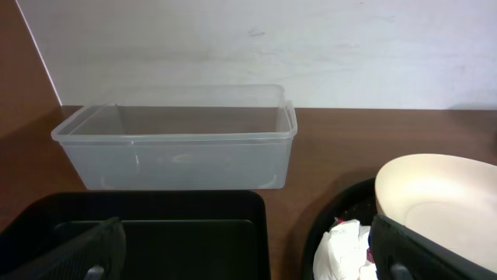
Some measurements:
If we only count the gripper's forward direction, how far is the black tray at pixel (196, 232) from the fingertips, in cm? Still 14.8 centimetres.
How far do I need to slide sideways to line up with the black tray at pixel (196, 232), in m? About 0.062 metres to the left, I think.
